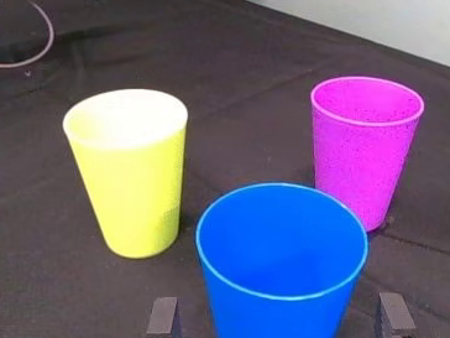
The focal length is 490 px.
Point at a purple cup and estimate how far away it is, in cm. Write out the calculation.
Position in the image: (367, 166)
Opposite edges: (313, 132), (403, 164)
Size in pixels = √((403 - 313)² + (164 - 132)²) = 96 px
Physical size ≈ 5.3 cm
Depth = focal length × physical size / size in pixels = 490 × 5.3 / 96 = 27.1 cm
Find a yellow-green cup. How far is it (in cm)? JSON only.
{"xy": [131, 211], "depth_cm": 25.5}
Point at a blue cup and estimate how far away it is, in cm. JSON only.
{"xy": [282, 247], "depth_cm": 22.0}
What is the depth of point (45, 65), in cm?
51.2
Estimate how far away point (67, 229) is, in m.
0.302
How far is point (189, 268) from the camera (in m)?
0.277
